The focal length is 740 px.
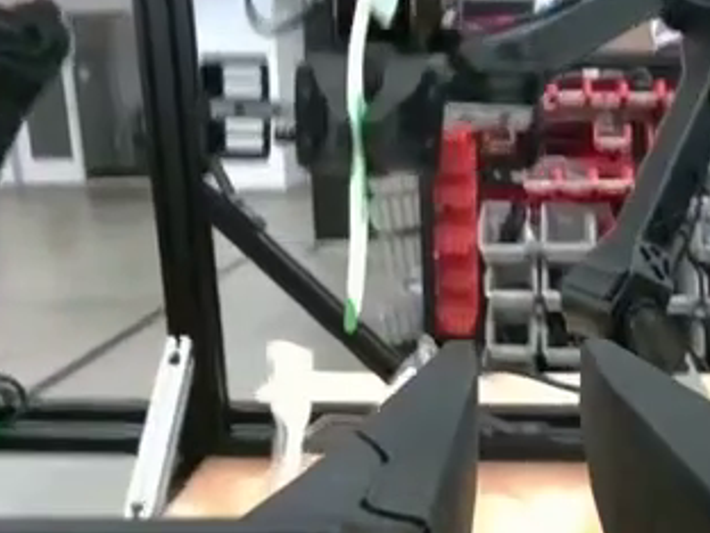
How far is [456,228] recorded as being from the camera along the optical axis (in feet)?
8.60

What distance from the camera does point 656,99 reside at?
81.85 inches

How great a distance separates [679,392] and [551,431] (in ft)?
1.84

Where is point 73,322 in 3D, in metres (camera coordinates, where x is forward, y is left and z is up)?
(3.620, 1.285, -0.256)

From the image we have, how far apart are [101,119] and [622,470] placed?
549.0 centimetres

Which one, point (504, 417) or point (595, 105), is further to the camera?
point (595, 105)

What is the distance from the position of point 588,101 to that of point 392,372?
1739mm

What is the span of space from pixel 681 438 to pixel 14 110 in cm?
71.9

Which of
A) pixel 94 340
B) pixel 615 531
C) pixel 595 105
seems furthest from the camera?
pixel 94 340

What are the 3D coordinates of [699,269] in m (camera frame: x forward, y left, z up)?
(2.141, -1.068, -0.012)

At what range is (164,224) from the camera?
61.2 cm

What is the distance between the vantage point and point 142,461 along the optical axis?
59.2 centimetres

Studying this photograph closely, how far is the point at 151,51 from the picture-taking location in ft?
1.91

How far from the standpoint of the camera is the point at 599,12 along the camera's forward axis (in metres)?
0.51

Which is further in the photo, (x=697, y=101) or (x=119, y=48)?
(x=119, y=48)

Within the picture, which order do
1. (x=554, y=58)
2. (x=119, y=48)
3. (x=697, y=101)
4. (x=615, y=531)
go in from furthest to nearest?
(x=119, y=48), (x=697, y=101), (x=554, y=58), (x=615, y=531)

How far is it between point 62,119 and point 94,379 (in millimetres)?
2793

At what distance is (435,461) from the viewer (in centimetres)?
6.8

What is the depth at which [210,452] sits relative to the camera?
0.66 meters

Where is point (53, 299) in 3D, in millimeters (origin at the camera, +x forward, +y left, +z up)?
(3996, 1520, -165)

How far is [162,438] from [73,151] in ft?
16.64

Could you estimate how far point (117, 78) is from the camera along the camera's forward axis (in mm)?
5124

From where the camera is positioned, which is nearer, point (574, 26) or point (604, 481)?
point (604, 481)
